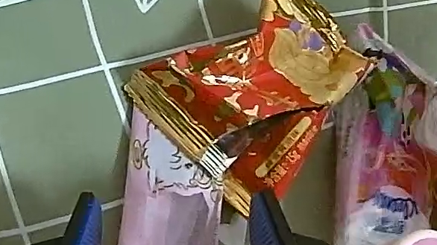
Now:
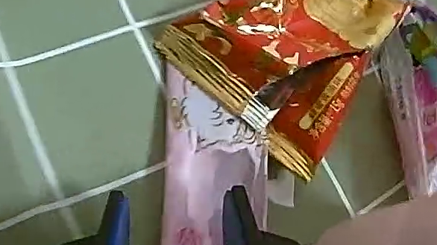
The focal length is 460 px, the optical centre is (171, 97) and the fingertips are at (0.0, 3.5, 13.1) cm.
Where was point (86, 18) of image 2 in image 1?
[60, 54]
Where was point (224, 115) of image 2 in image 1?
[182, 160]
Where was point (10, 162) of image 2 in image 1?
out of view
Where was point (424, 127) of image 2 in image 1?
[364, 168]
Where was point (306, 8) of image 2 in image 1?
[270, 61]
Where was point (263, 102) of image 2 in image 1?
[222, 149]
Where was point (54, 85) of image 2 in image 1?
[24, 117]
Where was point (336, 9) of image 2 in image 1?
[300, 63]
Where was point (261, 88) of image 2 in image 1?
[220, 137]
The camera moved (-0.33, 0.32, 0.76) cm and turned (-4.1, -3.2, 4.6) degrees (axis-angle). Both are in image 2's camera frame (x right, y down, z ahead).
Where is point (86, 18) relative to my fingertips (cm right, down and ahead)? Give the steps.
Match in image 1: (60, 54)
Lens distortion: too large to triangulate
Estimated depth ≈ 15.7 cm
Right of the camera = (x − centre x) × depth / focal length = (86 − 171) × 15.7 / 460 = -2.9 cm
Down from the camera = (y − centre y) × depth / focal length = (18 − 97) × 15.7 / 460 = -2.7 cm
Offset = (right, down, depth) − fingertips = (-2.9, -2.7, 15.7) − (0.0, 3.5, 13.1) = (-2.9, -6.2, 2.6) cm
If I closed now, would that point be between the fingertips? no
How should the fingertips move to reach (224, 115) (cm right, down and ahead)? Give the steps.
Match in image 1: (182, 160)
Lens distortion: small
Corrected for the turn = (182, 160) rotated by (4.1, 3.2, -4.6) degrees = (211, 125)
Disparity in x = 211 − 224 = -13 px
Pixels from centre = 211 − 171 = 40 px
Depth = (focal length × move right − pixels from centre × move ahead) / disparity = (460 × (-0.33) − 40 × 0.76) / (-13) = (-151.8 − 30.4) / (-13) = -182.2 / (-13) = 14.0 cm
Right of the camera = (x − centre x) × depth / focal length = (224 − 171) × 14.0 / 460 = 1.6 cm
Down from the camera = (y − centre y) × depth / focal length = (115 − 97) × 14.0 / 460 = 0.5 cm
Offset = (right, down, depth) − fingertips = (1.6, 0.5, 14.0) − (0.0, 3.5, 13.1) = (1.6, -3.0, 0.9) cm
If I closed now, would that point be between the fingertips? no
